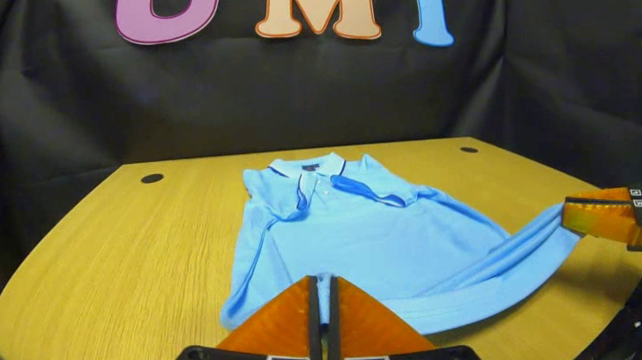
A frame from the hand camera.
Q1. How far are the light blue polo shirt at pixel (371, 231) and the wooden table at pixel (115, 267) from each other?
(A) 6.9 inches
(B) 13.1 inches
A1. B

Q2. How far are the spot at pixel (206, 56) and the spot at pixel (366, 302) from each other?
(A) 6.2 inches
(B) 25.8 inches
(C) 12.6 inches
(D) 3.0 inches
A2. B

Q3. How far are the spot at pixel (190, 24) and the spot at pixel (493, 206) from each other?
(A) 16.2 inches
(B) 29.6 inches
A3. B

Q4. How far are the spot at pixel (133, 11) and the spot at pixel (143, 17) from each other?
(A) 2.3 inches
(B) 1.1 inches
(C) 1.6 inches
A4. C

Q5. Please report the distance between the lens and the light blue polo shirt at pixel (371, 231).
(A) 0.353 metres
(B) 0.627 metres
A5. A

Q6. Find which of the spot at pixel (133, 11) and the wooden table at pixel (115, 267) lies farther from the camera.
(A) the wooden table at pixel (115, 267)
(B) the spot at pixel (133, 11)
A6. B

